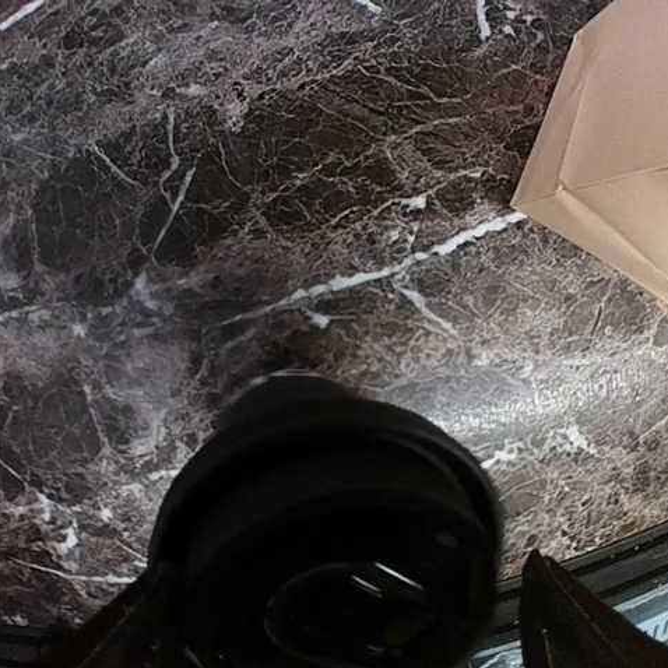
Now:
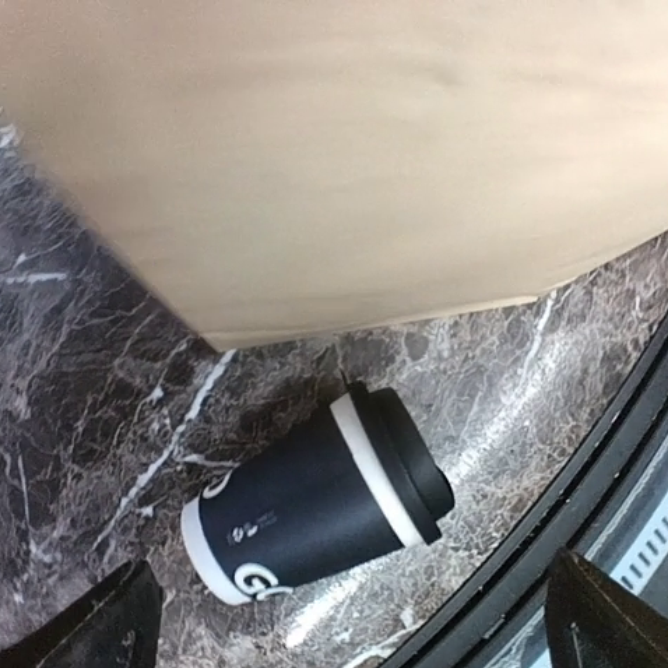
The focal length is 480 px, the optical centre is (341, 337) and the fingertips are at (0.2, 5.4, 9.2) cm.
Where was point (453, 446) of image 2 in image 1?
[629, 442]
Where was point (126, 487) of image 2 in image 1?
[313, 279]
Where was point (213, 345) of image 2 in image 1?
[510, 198]
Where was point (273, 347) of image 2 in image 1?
[560, 240]
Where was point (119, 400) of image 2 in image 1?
[369, 180]
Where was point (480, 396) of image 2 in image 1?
out of view
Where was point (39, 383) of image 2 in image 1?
[276, 102]
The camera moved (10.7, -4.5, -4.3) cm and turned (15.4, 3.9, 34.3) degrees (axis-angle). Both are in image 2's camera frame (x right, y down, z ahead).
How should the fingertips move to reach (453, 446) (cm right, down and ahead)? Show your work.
In image 1: (629, 442)
Lens distortion: too large to triangulate
Depth ~ 28.3 cm
Right of the camera ~ 6.8 cm
Down from the camera ~ 6.7 cm
Offset = (right, down, depth) - fingertips = (6.8, 6.7, 28.3) - (0.2, 5.4, 9.2) = (6.6, 1.3, 19.1) cm
Is that point where the fingertips would close? no
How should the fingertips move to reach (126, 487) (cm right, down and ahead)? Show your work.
In image 1: (313, 279)
Lens distortion: too large to triangulate
Depth ~ 26.0 cm
Right of the camera ~ -13.0 cm
Down from the camera ~ 9.0 cm
Offset = (right, down, depth) - fingertips = (-13.0, 9.0, 26.0) - (0.2, 5.4, 9.2) = (-13.2, 3.6, 16.8) cm
Is that point where the fingertips would close? no
